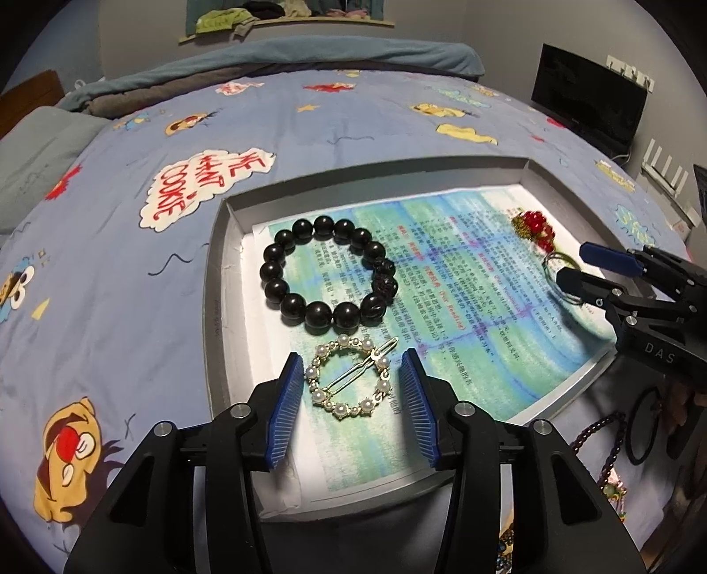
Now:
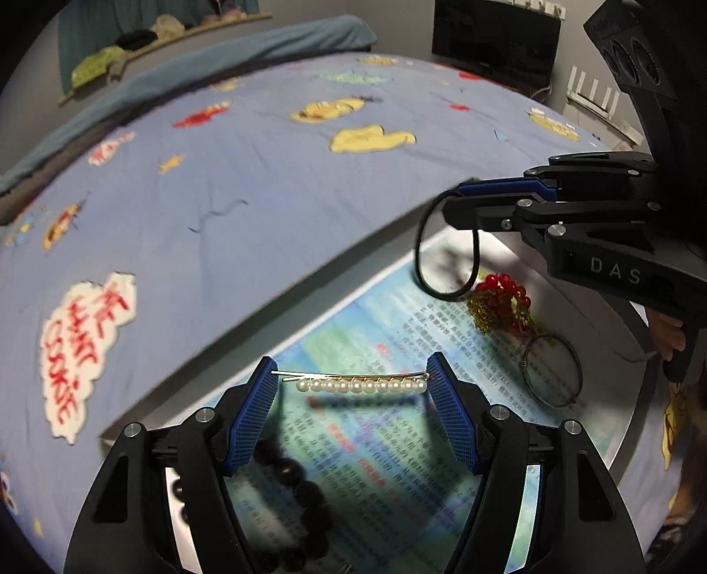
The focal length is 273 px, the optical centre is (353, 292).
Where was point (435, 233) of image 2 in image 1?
[499, 184]
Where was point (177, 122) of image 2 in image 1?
[307, 85]
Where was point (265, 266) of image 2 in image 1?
hidden
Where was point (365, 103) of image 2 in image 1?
[465, 114]
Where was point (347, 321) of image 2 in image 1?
[433, 201]
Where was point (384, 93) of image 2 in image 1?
[481, 113]
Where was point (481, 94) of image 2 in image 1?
[561, 136]
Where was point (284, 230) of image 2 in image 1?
[399, 157]
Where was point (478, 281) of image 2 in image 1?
[521, 215]
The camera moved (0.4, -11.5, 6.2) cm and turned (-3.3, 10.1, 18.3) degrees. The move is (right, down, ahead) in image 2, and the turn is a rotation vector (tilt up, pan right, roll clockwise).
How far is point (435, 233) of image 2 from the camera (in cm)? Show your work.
Match in image 1: (499, 184)
Lens distortion: too large to triangulate
Depth by eye ≈ 17.8 cm
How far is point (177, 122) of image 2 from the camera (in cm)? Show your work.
Match in image 1: (307, 85)
Lens distortion: too large to triangulate
Depth by eye ≈ 40.0 cm
